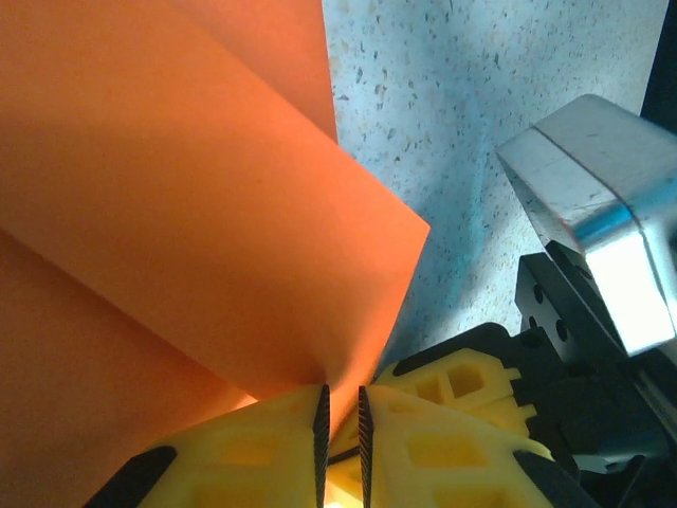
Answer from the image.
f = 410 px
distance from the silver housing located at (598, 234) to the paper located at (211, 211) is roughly 2.5 inches
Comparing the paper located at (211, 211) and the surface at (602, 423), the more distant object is the surface at (602, 423).
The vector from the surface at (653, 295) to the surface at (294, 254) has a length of 2.5 inches.
